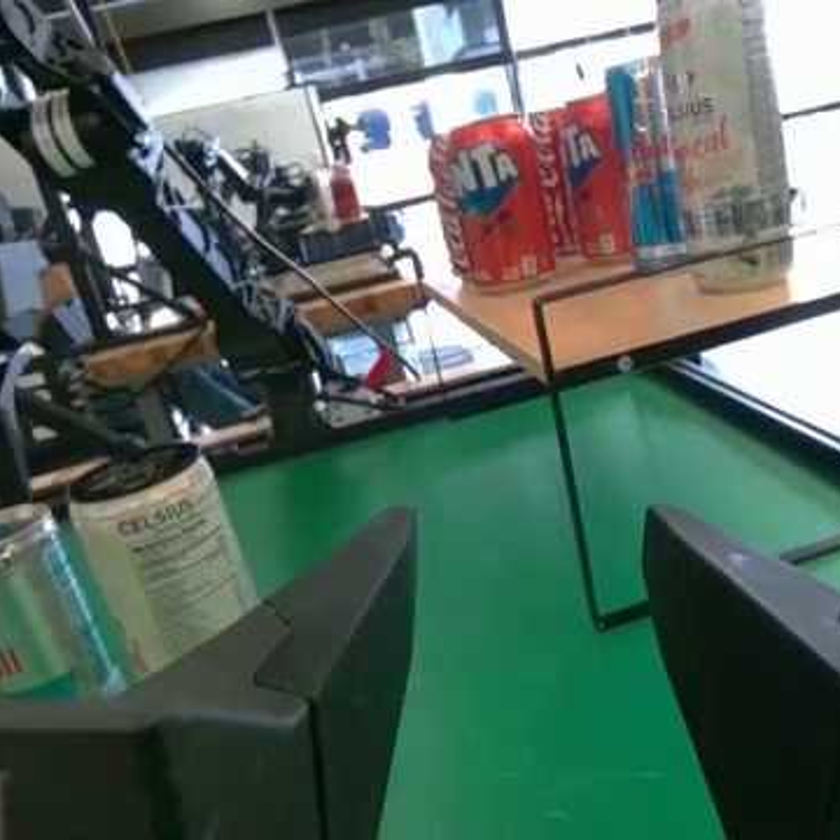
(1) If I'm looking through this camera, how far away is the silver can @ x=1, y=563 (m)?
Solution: around 0.381 m
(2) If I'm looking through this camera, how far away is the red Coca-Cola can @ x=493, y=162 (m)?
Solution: around 0.537 m
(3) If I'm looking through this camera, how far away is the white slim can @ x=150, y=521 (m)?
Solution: around 0.336 m
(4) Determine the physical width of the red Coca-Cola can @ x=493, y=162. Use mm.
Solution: around 60 mm
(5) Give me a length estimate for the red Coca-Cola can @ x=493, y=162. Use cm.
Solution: around 11.8 cm
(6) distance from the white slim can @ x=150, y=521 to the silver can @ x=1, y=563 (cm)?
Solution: around 10.9 cm
